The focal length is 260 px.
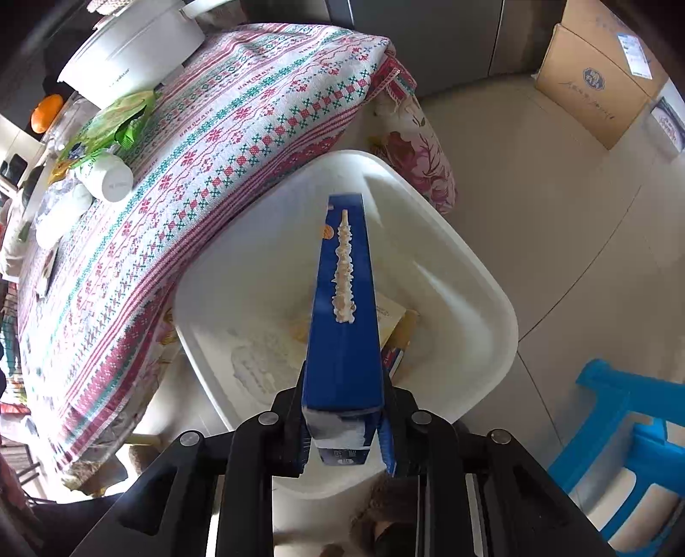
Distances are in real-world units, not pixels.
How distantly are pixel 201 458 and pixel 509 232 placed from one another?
0.527 m

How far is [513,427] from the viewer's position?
0.361 m

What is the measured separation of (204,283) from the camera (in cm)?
21.3

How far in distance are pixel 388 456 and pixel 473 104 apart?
2.427 feet

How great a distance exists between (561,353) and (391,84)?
0.504 meters

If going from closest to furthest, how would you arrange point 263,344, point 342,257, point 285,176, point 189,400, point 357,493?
point 342,257 → point 285,176 → point 263,344 → point 357,493 → point 189,400

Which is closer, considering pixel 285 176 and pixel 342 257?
pixel 342 257

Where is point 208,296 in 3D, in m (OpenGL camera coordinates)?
(-0.128, 0.005, -0.227)

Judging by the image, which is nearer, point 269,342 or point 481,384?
point 481,384

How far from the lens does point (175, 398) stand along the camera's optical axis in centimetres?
46.5

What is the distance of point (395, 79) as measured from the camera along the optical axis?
17.2 cm

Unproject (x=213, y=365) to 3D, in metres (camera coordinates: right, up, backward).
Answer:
(-0.109, -0.054, -0.197)

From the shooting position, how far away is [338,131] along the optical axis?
0.177 m

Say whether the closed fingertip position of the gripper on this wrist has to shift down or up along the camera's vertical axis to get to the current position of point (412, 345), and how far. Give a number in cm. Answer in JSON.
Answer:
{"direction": "down", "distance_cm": 2.5}

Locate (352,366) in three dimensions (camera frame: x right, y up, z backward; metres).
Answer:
(0.002, -0.020, -0.081)

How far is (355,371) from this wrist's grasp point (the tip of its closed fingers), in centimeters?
5.1

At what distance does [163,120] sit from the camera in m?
0.193

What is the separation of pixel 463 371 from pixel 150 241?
263mm

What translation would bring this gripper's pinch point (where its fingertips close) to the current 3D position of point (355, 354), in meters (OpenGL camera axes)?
(0.003, 0.019, 0.046)

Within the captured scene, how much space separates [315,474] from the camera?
174 millimetres

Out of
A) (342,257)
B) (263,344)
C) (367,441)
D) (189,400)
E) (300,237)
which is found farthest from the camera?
(189,400)

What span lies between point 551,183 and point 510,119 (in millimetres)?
204

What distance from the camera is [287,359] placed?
13.52 inches

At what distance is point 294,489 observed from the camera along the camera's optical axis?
156 millimetres

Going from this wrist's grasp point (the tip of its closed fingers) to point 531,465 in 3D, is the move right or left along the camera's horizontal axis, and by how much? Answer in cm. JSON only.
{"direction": "right", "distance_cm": 5.2}

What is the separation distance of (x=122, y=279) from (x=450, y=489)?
0.243 metres

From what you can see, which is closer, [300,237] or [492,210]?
[300,237]
